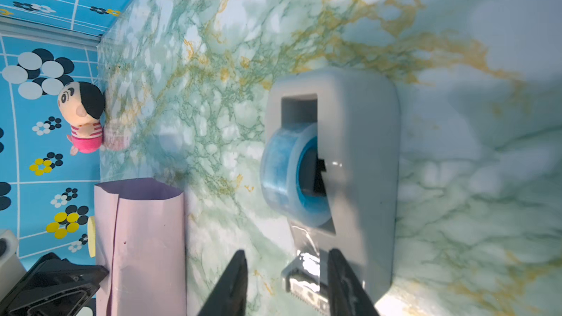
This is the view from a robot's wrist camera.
Could you estimate how far the pink paper at x=141, y=299 is from the fingertips of the gripper? Measure in centimetres.
27.1
In the direction the gripper is pointing, how far off is the tape dispenser at x=329, y=169? Measure in centimetres.
2.1
pointing at the tape dispenser at x=329, y=169: required horizontal and vertical move
Measure in centimetres. Positive means right and up.
+2.0, +2.8
